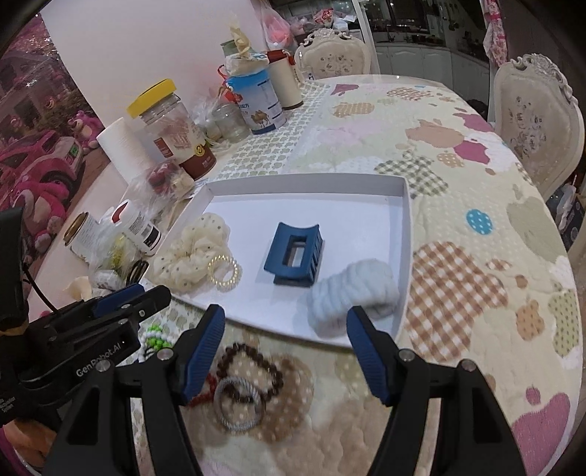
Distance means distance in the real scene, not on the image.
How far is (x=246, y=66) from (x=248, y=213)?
344mm

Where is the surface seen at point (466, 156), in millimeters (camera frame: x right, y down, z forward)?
(303, -146, 292)

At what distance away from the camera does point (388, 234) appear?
9.81 inches

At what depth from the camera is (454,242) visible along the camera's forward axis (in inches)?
8.45

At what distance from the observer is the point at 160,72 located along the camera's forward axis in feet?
1.500

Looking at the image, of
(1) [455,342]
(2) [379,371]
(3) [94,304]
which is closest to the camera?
(2) [379,371]

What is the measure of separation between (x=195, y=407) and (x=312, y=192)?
32.1cm

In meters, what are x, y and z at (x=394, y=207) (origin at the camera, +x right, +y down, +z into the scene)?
(0.131, -0.040, 0.270)

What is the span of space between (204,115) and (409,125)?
52.5 cm

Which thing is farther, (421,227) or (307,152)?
(307,152)

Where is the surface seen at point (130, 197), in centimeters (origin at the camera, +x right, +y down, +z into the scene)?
(-32.8, -8.7, 37.1)

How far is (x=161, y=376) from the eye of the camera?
0.060 metres

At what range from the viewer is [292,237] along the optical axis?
0.840 ft

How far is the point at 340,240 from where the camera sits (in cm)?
26.3

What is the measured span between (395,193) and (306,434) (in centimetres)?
29.4

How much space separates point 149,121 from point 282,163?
0.321 meters

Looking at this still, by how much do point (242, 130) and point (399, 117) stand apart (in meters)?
0.402

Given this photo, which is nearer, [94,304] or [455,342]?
[94,304]

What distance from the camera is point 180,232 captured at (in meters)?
0.349

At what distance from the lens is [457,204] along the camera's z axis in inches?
9.58

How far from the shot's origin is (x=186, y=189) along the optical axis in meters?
0.435

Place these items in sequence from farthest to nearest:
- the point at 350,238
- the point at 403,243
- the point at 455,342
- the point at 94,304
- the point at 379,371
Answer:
the point at 350,238 → the point at 403,243 → the point at 455,342 → the point at 94,304 → the point at 379,371

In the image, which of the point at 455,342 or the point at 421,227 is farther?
the point at 421,227
